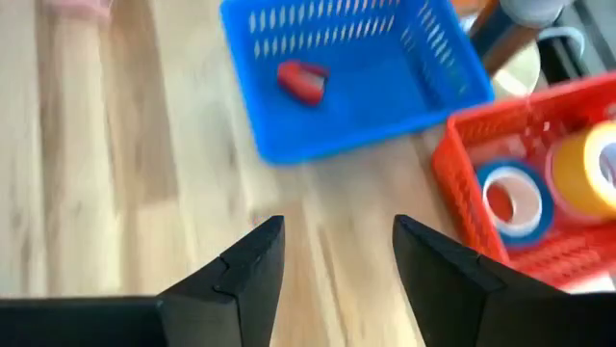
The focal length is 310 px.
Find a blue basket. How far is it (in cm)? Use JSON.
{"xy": [392, 47], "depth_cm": 26.1}
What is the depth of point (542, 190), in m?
0.211
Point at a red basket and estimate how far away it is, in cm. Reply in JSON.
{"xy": [561, 110], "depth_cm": 22.7}
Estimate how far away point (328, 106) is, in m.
0.242
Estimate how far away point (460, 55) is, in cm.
20.6
